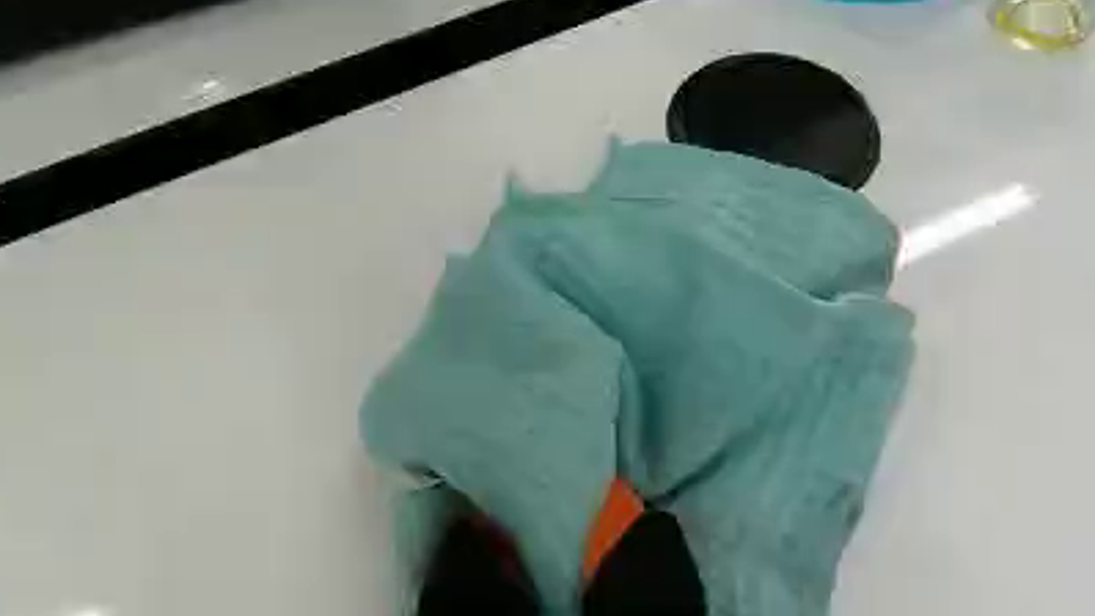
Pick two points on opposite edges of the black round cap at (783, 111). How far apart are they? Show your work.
Physical span ≈ 8.9 cm
Endpoints: (679, 84), (879, 137)
Span in the image = √((879 - 679)² + (137 - 84)²) = 207 px
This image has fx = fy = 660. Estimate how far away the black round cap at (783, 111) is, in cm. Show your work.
Distance from the camera = focal length × physical span / span in the image = 660 × 8.9 / 207 = 28.4 cm
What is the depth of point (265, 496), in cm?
22.1
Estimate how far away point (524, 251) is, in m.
0.161
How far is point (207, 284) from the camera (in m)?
0.254
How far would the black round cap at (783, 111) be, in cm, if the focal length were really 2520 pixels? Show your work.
Distance from the camera = focal length × physical span / span in the image = 2520 × 8.9 / 207 = 108.3 cm
